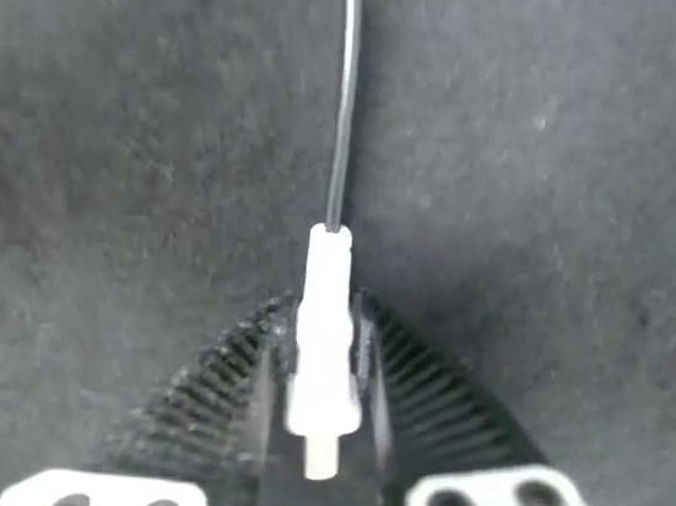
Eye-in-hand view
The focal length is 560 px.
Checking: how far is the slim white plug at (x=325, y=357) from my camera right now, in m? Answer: 0.113 m
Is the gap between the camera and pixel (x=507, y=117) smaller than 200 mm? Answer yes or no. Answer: Yes
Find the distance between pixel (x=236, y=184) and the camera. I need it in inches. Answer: 4.4 in
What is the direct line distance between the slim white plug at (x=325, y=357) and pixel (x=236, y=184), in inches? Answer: 1.5 in
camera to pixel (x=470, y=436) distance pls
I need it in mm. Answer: 90 mm
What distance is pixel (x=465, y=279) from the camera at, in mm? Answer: 117 mm
